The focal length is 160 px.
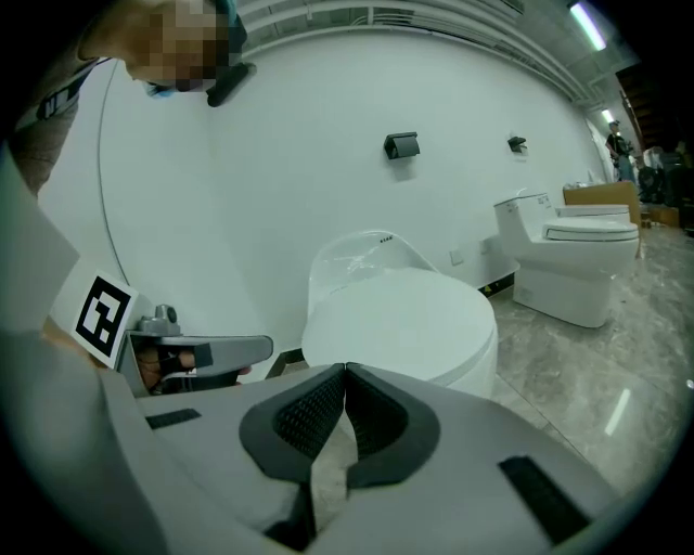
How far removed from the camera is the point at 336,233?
86.5cm

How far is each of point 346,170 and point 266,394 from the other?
989 millimetres

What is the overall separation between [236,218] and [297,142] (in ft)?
1.891

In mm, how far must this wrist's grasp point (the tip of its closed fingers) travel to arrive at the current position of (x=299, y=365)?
1035

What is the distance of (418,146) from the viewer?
2.264 feet

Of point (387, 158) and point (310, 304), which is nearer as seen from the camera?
point (310, 304)

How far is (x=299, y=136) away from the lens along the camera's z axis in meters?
0.764

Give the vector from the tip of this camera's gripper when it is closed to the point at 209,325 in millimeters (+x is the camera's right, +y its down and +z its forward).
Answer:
(-618, 159, 496)

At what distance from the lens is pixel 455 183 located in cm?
80.7

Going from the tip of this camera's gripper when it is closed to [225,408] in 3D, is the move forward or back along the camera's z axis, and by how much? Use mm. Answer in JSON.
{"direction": "back", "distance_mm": 61}

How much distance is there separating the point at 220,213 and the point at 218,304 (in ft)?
1.898

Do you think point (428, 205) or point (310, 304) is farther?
point (428, 205)

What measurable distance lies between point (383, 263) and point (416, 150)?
0.684m

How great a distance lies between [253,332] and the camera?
0.883 meters

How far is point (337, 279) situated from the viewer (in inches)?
22.72

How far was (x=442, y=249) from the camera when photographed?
0.875 metres

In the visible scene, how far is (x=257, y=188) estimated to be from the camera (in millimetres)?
817

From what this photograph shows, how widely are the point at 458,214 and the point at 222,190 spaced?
145.8cm

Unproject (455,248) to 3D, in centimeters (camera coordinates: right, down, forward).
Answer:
(65.1, -18.3, 87.1)

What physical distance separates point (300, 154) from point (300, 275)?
705 millimetres

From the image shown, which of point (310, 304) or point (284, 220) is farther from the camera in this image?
point (284, 220)

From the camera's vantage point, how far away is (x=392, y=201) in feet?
2.735

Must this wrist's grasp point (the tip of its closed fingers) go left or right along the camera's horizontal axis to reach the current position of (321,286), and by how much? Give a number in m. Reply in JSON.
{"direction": "left", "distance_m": 0.081}

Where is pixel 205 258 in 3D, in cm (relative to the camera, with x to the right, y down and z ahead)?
(-71.1, -10.4, 66.8)

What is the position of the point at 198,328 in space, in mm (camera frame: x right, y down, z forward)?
(-628, 211, 537)
